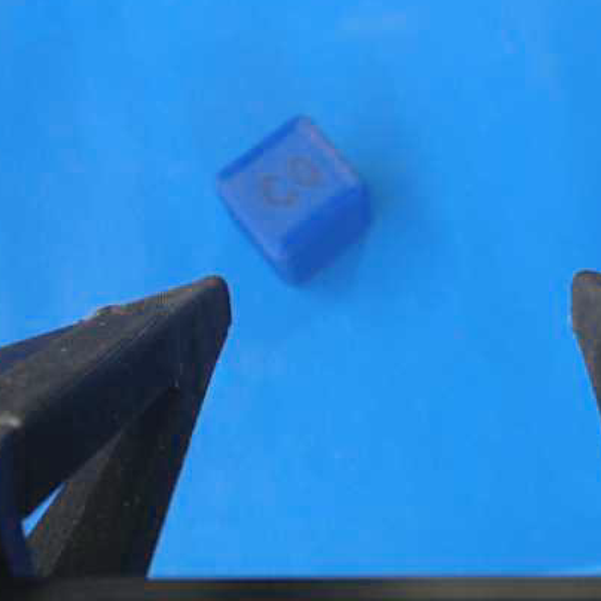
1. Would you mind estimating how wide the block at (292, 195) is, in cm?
about 4.3 centimetres
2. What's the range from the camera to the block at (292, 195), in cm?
about 33.6 centimetres
